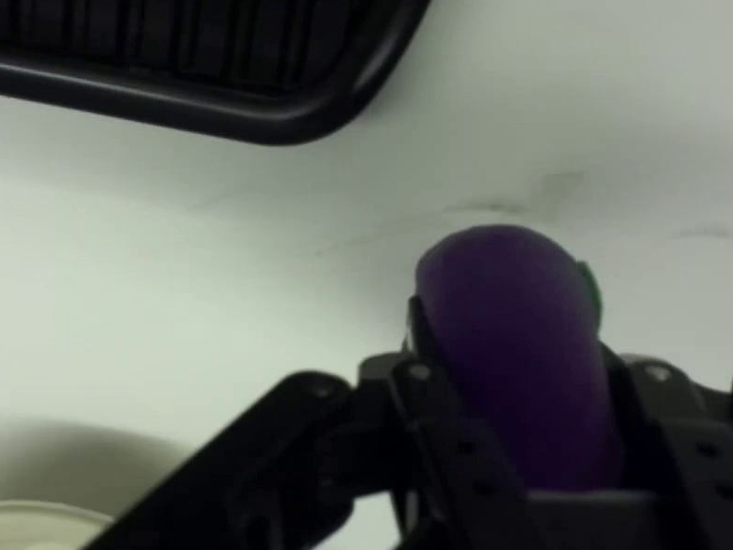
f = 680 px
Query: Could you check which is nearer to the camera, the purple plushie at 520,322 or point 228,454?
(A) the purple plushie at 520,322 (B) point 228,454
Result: B
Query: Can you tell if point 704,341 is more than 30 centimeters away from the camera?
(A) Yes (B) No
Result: B
